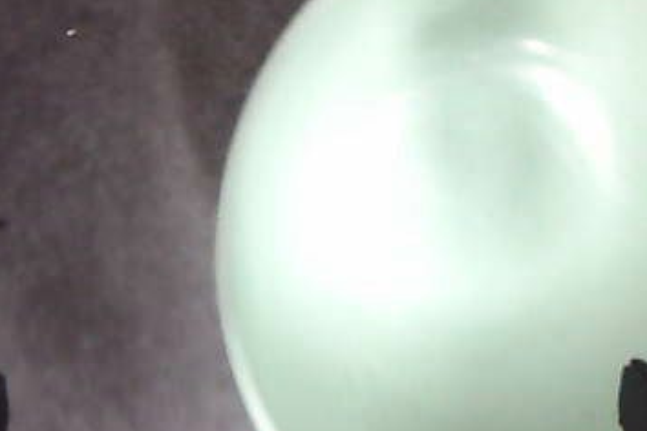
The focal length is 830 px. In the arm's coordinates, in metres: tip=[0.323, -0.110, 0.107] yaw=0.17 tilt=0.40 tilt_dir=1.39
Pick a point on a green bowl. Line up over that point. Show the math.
Green bowl: pixel (562, 137)
Spot straight below the gripper: (290, 339)
Gap right in the image ≈ 0.072 m
Gap up in the image ≈ 0.043 m
Image right, in the arm's axes = (cos(yaw), sin(yaw)) = (cos(0.17), sin(0.17)) = (0.986, 0.169)
Image up, in the arm's axes = (-sin(yaw), cos(yaw)) = (-0.169, 0.986)
Move = gap right * image right + gap up * image up = 0.072 * (0.986, 0.169) + 0.043 * (-0.169, 0.986) = (0.064, 0.055) m
New position = tip + move = (0.323, -0.110) + (0.064, 0.055) = (0.387, -0.055) m
Distance to move = sqrt(0.064^2 + 0.055^2) = 0.084 m
Lined up before the move (within 0.02 m)? 0.084 >= 0.02, so no
